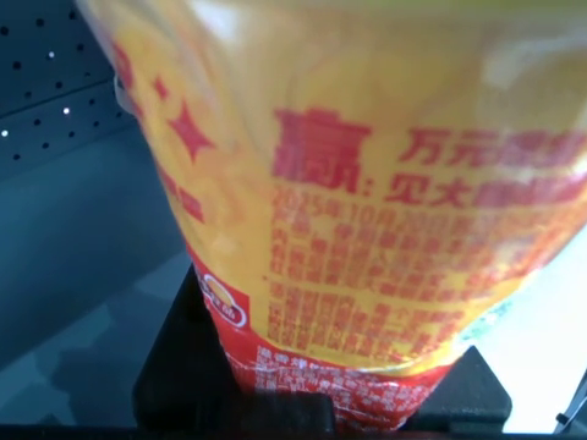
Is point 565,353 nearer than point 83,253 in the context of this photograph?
No

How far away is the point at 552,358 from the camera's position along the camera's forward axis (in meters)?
0.455

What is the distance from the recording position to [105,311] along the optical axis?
0.278m

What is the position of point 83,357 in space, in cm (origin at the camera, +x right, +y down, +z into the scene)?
(-13.8, 9.0, 25.5)

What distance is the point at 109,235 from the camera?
317 millimetres

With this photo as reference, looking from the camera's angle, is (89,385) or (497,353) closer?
(89,385)

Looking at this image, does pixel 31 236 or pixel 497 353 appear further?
pixel 497 353

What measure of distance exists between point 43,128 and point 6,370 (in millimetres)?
200

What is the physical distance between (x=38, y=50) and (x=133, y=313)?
0.211m

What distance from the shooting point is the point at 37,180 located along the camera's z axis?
337 mm

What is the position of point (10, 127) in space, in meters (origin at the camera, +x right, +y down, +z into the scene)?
(-0.229, -0.075, 0.310)

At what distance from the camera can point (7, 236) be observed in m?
0.296

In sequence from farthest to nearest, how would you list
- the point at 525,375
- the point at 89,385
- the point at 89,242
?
the point at 525,375 > the point at 89,242 > the point at 89,385

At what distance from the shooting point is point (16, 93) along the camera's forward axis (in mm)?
299

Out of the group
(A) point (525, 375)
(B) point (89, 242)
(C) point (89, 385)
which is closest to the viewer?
(C) point (89, 385)

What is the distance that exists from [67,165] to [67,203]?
4.6 centimetres

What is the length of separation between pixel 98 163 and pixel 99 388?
206 mm

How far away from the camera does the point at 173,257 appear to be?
0.316m

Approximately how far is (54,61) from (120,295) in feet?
0.631

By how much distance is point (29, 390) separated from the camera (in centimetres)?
23.5

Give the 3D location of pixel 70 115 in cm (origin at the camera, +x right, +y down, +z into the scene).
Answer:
(-19.7, -9.2, 34.4)

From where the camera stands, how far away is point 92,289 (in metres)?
0.286

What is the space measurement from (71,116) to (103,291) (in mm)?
166
